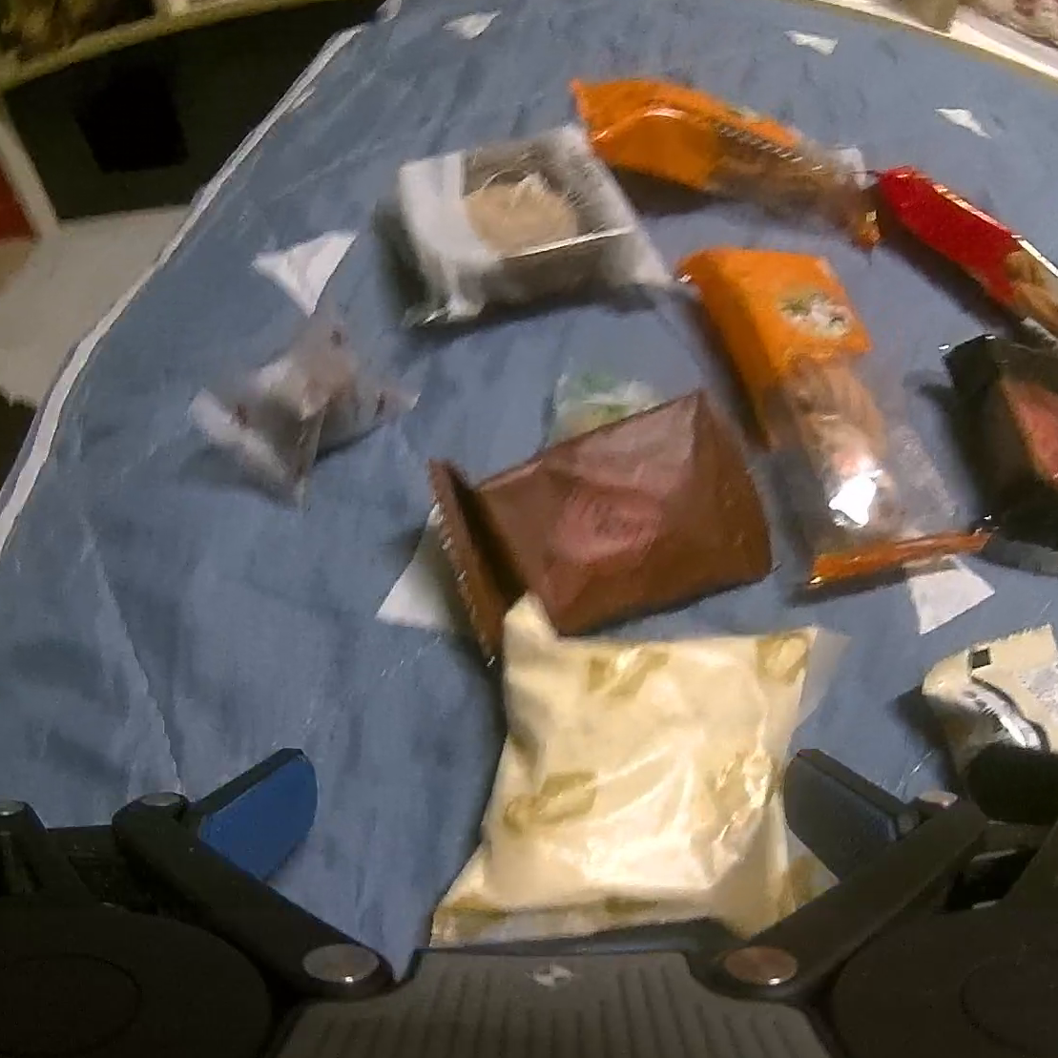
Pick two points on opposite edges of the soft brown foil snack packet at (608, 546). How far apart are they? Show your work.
Actual size ≈ 4.8 cm
Endpoints: (578, 436), (628, 616)
Apparent size = √((628 - 578)² + (616 - 436)²) = 187 px
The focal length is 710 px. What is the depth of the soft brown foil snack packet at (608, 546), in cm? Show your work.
Depth = focal length × actual size / apparent size = 710 × 4.8 / 187 = 18.2 cm
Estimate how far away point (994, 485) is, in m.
0.200
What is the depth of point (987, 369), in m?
0.206
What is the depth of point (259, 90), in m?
0.552
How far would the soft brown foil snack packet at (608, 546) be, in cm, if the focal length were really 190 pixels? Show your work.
Depth = focal length × actual size / apparent size = 190 × 4.8 / 187 = 4.9 cm
